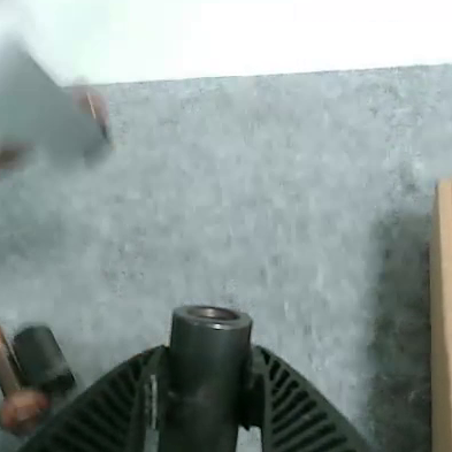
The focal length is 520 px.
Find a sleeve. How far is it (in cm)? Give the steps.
Pixel: (207, 341)
Opposite edges: (168, 386), (241, 397)
Apparent size = sqrt((241 - 168)^2 + (397 - 386)^2) = 74 px
Physical size ≈ 1.7 cm
Distance from the camera = focal length * physical size / apparent size = 520 * 1.7 / 74 = 11.9 cm
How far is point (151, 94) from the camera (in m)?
0.407
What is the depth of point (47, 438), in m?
0.088
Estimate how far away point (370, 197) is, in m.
0.290
